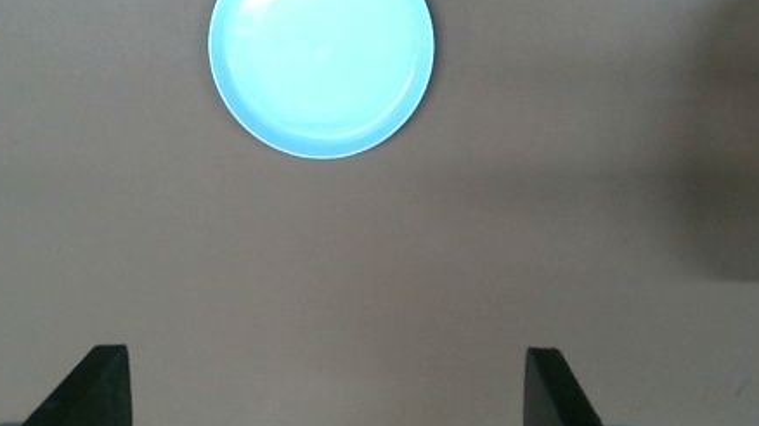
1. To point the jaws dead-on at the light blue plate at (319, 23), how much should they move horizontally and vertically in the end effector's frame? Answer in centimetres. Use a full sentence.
It's 3.2 cm to the left and 11.6 cm up in the gripper's frame.
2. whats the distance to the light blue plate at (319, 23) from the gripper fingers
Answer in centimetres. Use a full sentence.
Right now, the light blue plate at (319, 23) is 42.2 cm from the gripper tips.
